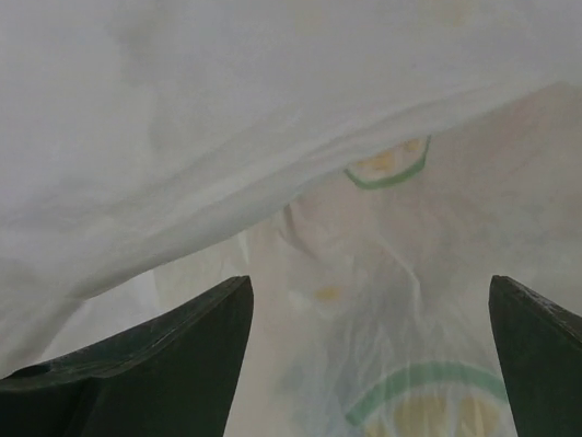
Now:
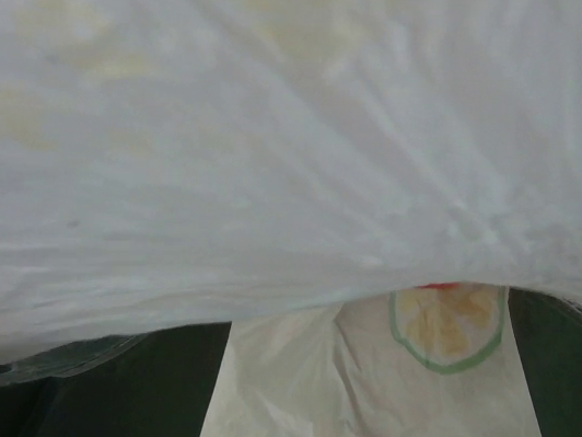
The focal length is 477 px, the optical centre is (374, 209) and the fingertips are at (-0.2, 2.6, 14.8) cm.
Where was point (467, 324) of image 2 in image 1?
[399, 149]
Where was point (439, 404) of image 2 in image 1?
[361, 214]
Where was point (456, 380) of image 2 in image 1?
[378, 194]
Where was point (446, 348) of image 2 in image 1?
[374, 167]
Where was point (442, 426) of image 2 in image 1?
[361, 232]
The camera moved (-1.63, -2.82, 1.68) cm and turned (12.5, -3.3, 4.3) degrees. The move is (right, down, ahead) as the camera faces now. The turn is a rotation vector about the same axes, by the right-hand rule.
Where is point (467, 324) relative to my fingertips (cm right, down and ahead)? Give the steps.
Match in image 1: (399, 149)
Lens distortion: small
Corrected for the turn = (399, 149) rotated by (-12.5, 3.3, -4.3) degrees = (426, 251)
Shift in y = 251 - 324 = -73 px
Pixels from centre = 251 - 209 = 42 px
Depth = (focal length * move down - pixels from centre * move ahead) / shift = (477 * (-2.82) - 42 * 1.68) / (-73) = (-1345.14 - 70.56) / (-73) = -1415.7 / (-73) = 19.4 cm
Right of the camera = (x - centre x) * depth / focal length = (467 - 374) * 19.4 / 477 = 3.8 cm
Down from the camera = (y - centre y) * depth / focal length = (324 - 209) * 19.4 / 477 = 4.7 cm
Offset = (right, down, depth) - fingertips = (3.8, 4.7, 19.4) - (-0.2, 2.6, 14.8) = (4.0, 2.1, 4.6) cm
Would closing now pinch that exact spot? no
